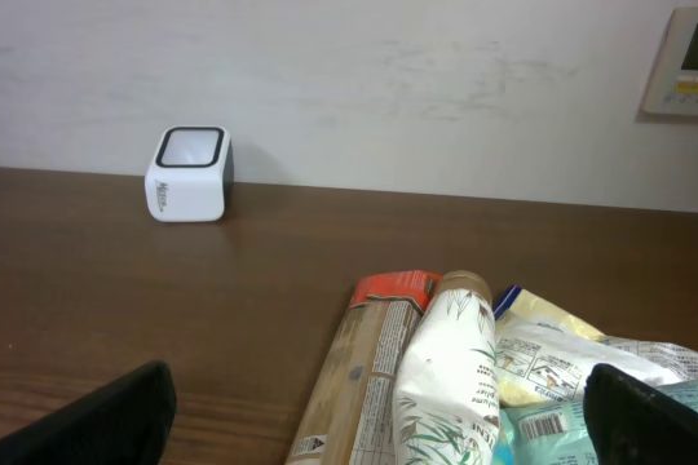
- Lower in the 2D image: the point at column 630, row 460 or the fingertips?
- The point at column 630, row 460
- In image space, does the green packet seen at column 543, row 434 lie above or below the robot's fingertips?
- Below
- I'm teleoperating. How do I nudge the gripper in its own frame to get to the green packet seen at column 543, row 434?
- Right: 3.8 inches, down: 5.4 inches, forward: 3.9 inches
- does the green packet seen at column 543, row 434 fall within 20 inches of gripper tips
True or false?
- True
